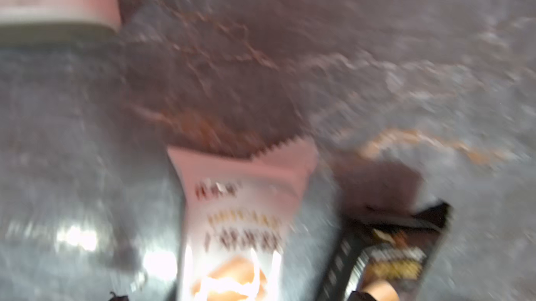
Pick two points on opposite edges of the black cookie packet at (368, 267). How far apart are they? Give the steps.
Physical size ~ 4.2 cm
Edges: (333, 252), (417, 288)
Size in pixels = sqrt((417 - 333)**2 + (288 - 252)**2) = 91 px
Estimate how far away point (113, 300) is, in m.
0.088
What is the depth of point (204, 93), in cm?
9.3
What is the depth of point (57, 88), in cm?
8.4
